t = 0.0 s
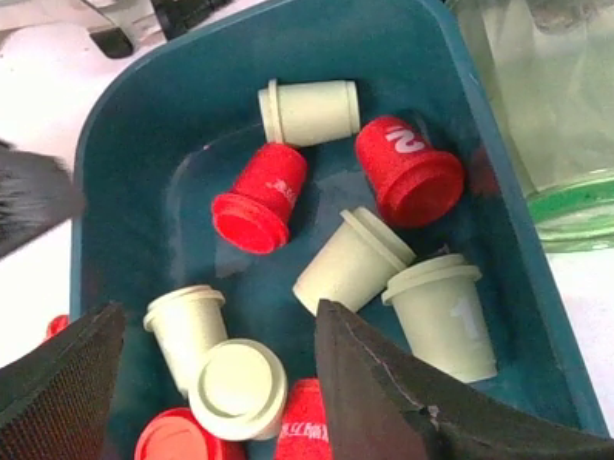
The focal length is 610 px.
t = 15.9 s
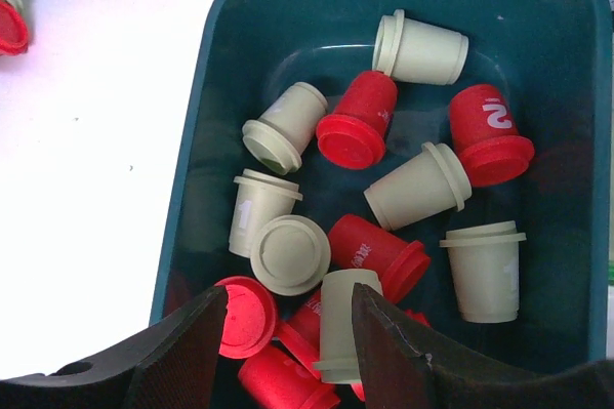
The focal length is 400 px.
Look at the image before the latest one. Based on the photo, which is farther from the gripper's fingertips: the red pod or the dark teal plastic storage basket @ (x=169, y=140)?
The dark teal plastic storage basket.
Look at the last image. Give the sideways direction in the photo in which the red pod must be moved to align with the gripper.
Left.
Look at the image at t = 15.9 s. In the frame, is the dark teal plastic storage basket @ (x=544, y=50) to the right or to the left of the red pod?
Right.
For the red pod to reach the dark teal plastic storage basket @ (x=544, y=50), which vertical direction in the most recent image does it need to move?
Up.
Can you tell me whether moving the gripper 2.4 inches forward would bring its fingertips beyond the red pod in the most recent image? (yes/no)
No.
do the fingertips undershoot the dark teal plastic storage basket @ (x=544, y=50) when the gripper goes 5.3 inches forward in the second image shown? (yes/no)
No.
